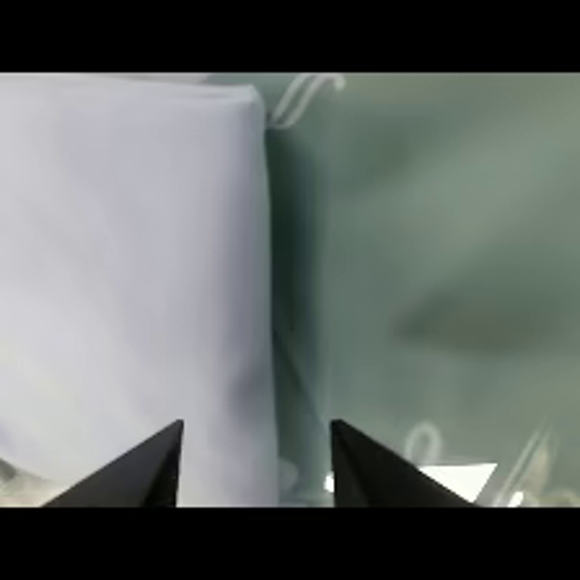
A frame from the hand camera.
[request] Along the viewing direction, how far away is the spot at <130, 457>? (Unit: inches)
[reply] That's 6.2 inches.
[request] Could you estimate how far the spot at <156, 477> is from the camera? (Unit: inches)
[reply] About 6.1 inches.
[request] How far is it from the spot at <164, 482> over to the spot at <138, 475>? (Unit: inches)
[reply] Straight line: 0.7 inches.
